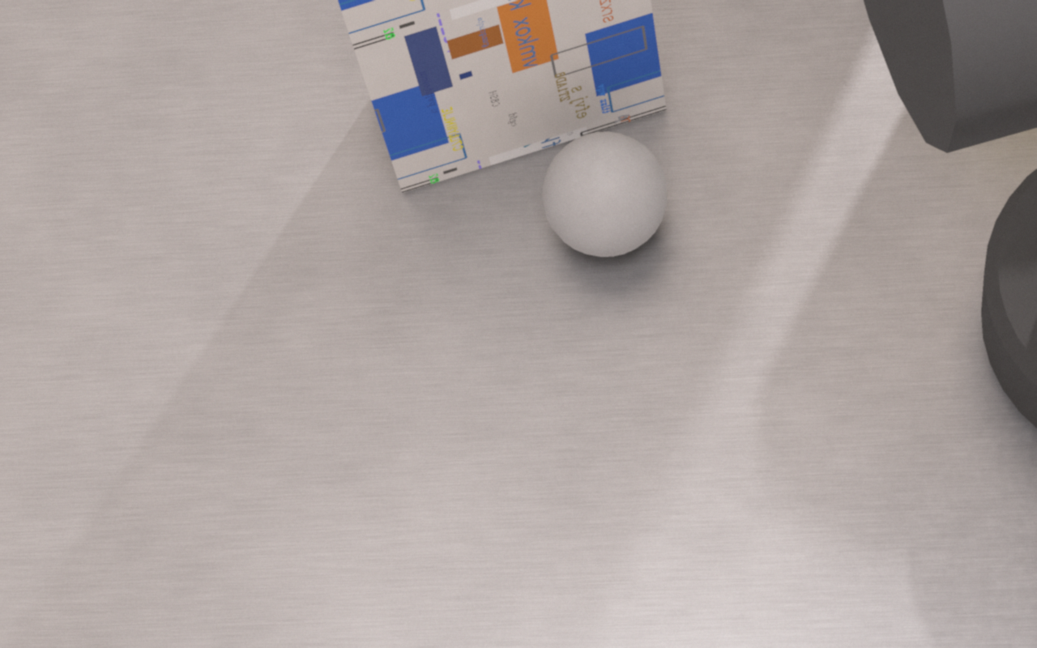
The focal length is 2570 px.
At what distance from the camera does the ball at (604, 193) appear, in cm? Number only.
79.8
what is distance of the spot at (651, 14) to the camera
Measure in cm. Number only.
80.1
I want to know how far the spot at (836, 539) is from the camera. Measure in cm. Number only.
77.7
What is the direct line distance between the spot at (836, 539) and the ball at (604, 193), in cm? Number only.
12.8
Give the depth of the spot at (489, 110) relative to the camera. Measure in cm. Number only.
82.2
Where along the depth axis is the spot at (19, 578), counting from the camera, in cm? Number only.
80.5
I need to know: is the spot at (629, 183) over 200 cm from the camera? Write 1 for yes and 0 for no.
0
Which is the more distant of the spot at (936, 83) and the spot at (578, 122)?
spot at (578, 122)
